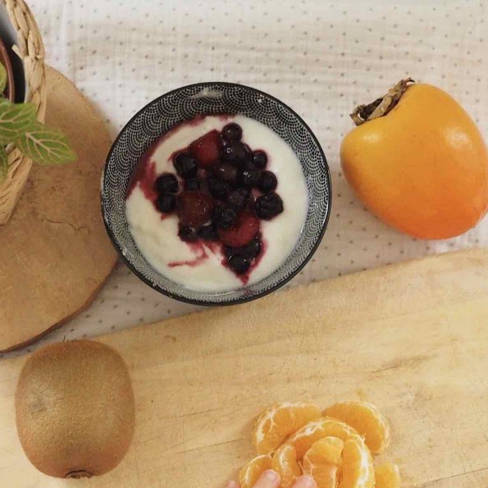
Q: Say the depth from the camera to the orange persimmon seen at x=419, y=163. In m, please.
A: Around 0.695 meters.
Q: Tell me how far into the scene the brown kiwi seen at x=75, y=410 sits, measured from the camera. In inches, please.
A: Around 26.1 inches.
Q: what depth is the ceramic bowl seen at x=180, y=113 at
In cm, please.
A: Around 71.2 centimeters.
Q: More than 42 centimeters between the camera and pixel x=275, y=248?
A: Yes.
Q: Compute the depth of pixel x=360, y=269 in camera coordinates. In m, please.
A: Around 0.756 meters.
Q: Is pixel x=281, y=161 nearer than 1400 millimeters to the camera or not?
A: Yes.
